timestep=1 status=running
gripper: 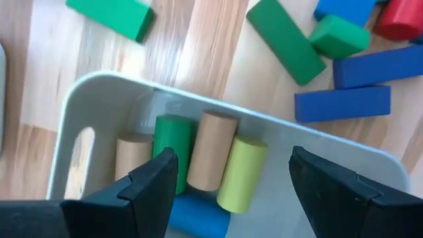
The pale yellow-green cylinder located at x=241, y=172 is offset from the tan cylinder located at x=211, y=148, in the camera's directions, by 2.3 cm to the right, 1.9 cm down and 0.3 cm forward.
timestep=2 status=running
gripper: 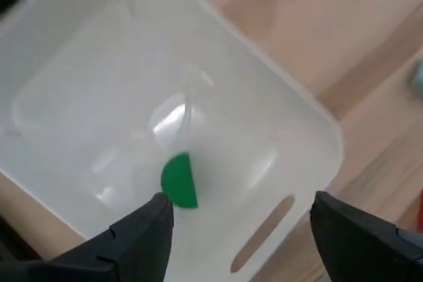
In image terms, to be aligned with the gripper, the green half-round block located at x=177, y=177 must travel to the right.
